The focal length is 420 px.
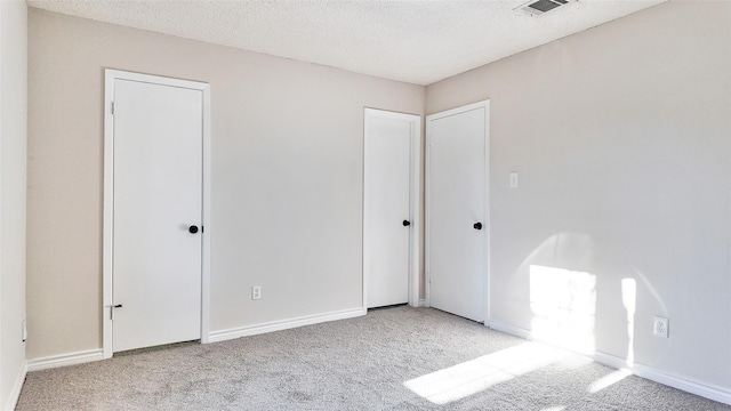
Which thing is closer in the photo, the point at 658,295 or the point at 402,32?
the point at 658,295

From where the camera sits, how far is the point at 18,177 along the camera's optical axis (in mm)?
2527

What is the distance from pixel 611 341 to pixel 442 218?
1.92m

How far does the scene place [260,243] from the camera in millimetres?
3660

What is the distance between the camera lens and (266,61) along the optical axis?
12.1ft

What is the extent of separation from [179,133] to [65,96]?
76 centimetres

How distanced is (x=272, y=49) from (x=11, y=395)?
2930 mm

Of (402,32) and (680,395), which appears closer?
(680,395)

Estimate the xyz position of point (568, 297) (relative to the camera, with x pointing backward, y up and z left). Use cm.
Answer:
(-325, -71, -157)

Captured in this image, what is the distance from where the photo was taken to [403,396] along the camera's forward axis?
8.09 ft

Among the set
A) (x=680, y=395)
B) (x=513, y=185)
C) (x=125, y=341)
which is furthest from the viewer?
(x=513, y=185)

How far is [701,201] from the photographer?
2.52 m

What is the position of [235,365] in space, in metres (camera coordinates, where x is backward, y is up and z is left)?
(-2.92, -1.12, 0.90)

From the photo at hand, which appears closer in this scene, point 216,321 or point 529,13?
point 529,13

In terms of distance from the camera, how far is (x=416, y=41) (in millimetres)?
3402

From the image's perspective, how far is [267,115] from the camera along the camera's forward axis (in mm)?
3697

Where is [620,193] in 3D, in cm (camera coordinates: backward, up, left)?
(-292, 8, -177)

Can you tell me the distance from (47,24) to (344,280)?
3062 mm

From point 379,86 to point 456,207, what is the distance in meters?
1.49

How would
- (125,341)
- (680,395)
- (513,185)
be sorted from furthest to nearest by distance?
1. (513,185)
2. (125,341)
3. (680,395)

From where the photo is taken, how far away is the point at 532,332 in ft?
11.5

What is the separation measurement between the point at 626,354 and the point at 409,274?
7.28 feet

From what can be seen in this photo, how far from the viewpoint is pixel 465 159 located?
416 centimetres
